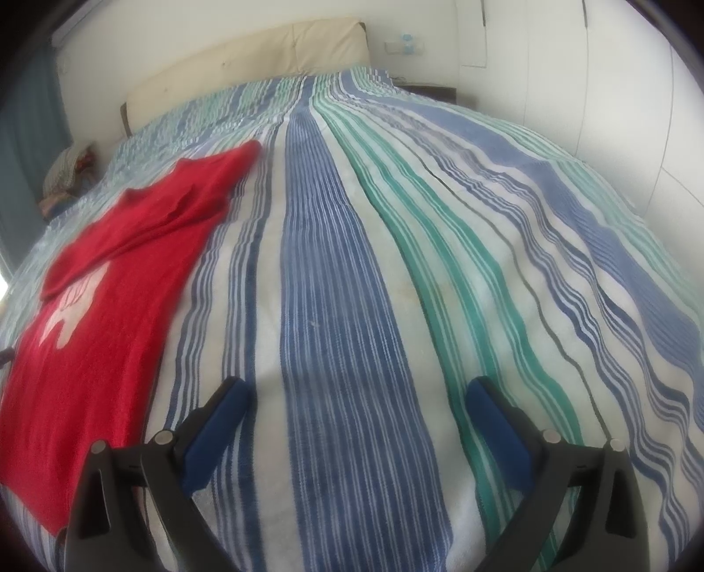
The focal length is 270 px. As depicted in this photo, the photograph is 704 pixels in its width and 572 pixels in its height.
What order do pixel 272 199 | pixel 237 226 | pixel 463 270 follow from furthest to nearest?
pixel 272 199, pixel 237 226, pixel 463 270

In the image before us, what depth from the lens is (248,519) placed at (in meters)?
0.07

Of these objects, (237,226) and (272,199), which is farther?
(272,199)

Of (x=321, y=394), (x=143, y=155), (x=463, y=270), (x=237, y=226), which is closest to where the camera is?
(x=321, y=394)

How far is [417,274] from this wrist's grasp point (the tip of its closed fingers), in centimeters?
5.8

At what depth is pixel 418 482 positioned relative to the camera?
72mm

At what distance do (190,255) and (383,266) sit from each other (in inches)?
5.25

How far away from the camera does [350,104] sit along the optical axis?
46.9 cm

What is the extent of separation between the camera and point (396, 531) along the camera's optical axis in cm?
6.1

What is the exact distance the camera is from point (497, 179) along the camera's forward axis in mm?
185

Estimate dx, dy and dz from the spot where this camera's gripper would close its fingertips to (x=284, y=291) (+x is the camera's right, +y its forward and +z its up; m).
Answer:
(-0.037, 0.004, 0.042)

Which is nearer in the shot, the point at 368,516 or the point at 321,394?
the point at 368,516

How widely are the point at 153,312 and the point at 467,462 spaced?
0.17 m

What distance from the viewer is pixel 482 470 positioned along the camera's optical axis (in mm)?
71

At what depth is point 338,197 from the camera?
0.19 m

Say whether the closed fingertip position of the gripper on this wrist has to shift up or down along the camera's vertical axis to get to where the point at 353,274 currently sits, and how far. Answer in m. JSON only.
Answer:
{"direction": "up", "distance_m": 0.050}

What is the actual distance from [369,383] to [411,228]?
3.90 inches

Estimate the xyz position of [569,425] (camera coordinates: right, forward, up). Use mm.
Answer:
(81, 71, -47)

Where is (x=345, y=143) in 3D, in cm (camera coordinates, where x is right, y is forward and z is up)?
(-1.1, 27.4, 18.2)

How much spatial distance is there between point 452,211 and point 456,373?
114mm

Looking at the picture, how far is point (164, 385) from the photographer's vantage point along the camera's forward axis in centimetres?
10.3

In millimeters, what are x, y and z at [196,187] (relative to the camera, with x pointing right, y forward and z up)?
(-174, 241, 126)

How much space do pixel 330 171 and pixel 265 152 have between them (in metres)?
0.13

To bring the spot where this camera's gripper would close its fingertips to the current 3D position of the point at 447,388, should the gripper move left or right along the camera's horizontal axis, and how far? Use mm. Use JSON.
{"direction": "right", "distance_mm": 33}

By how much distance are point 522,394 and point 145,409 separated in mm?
167

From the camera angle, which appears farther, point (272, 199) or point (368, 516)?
point (272, 199)

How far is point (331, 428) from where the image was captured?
3.43 inches
